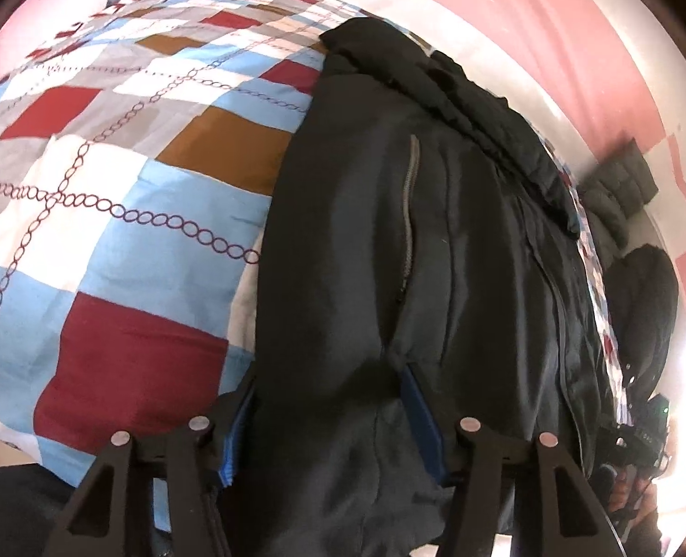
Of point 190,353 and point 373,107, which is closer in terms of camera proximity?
point 190,353

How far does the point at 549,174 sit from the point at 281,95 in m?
0.397

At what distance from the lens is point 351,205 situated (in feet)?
0.435

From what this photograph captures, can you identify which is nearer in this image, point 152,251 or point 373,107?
point 152,251

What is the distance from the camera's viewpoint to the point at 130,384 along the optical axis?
0.244 feet

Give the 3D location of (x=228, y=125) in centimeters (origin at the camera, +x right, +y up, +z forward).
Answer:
(-7.1, 9.8, 15.0)

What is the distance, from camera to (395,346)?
11.5cm

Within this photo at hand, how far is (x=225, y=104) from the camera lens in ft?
0.522

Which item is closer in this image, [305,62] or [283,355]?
[283,355]

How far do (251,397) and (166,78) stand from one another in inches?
8.96

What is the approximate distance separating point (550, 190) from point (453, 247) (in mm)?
338

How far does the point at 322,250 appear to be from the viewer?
0.376 feet

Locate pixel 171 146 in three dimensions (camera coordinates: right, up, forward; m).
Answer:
(-0.092, 0.074, 0.122)

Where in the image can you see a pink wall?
(590, 70)

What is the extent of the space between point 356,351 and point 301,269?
0.038 metres

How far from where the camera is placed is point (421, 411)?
0.082 m

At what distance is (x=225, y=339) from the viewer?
0.328ft

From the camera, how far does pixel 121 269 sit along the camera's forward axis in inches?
3.46
